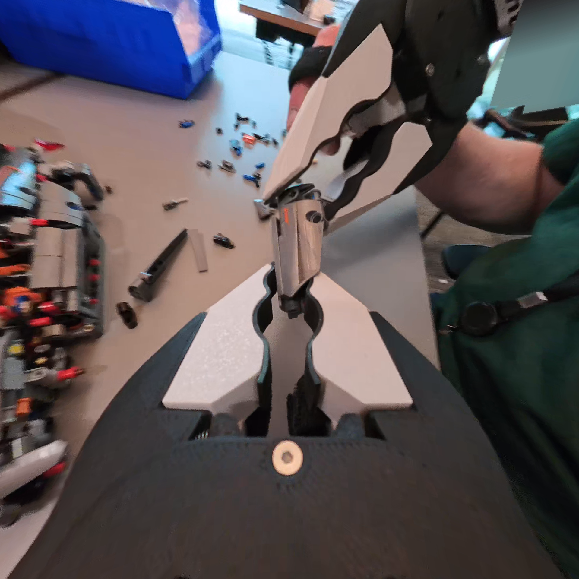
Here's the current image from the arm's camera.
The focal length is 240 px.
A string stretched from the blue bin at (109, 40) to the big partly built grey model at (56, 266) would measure 0.402 m.
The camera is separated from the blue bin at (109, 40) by 0.349 m.
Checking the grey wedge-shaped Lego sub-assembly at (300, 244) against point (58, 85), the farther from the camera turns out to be point (58, 85).
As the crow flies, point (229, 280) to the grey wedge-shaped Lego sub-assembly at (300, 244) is 0.126 m.
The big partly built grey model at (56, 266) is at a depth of 0.162 m.
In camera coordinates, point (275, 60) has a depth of 2.150 m.
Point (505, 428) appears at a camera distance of 0.177 m.
